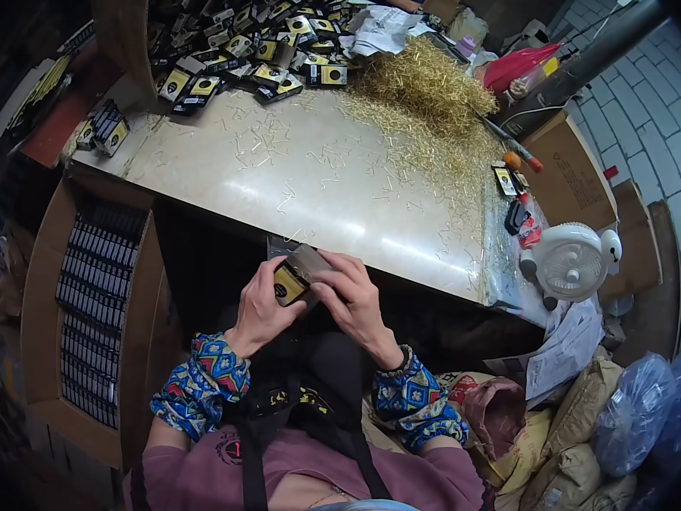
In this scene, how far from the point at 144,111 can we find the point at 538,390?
1372mm

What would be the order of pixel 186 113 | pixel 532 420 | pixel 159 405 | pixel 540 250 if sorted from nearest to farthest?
pixel 159 405, pixel 186 113, pixel 540 250, pixel 532 420

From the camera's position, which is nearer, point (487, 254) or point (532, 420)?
point (487, 254)

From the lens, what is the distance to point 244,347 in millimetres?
331

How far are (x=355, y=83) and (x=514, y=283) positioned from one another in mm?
635

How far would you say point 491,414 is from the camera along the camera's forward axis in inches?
30.71

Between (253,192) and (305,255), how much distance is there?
0.157 meters

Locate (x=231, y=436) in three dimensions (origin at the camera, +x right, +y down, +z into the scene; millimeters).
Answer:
(-134, 222, 243)

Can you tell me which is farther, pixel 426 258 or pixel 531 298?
pixel 531 298

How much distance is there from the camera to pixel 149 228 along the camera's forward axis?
0.391 meters

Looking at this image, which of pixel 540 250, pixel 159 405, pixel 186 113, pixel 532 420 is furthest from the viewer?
pixel 532 420

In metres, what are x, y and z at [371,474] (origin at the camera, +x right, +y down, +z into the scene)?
(0.034, 0.244, 0.214)

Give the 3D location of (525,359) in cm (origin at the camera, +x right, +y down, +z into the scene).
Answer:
(58.6, 33.3, 62.8)

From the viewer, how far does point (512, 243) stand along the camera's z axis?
591mm

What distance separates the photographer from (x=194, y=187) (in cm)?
38.6

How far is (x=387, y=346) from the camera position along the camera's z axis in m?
0.349

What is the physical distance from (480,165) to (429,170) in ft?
0.660

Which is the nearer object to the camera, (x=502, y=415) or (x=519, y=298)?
(x=519, y=298)

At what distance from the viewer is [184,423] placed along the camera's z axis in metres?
0.256

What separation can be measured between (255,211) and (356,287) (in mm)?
210

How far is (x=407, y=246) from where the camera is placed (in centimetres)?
47.7

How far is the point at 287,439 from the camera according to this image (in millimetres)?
266

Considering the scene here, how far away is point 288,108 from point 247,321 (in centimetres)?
42.5
